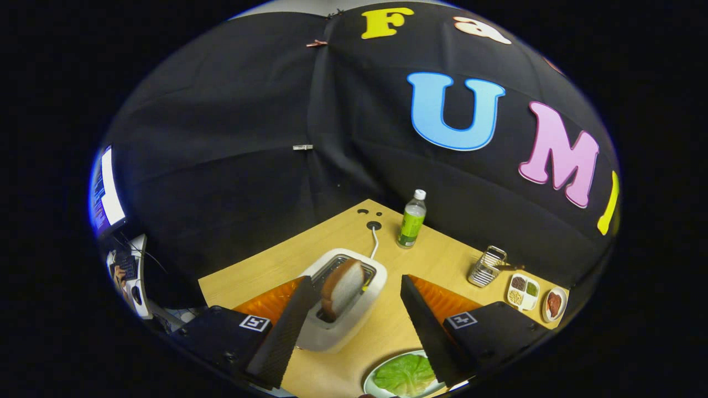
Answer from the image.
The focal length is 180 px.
Could you work out the distance between the green bottle at [411, 223] and the wooden table at [443, 260]?
0.179 m
Next, the distance between the white toaster at [336, 330] and the point at [481, 230].
0.612 m
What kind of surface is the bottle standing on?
It is standing on a light wood-coloured tabletop.
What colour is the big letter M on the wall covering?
The letter M is pink.
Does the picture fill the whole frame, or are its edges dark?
The edges are dark, because the wide fisheye view is a rounded shape surrounded by black.
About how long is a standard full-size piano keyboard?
A full-size 88-key piano keyboard is about 1.2 metres long.
Range to the green bottle at [411, 223]?
0.494 m
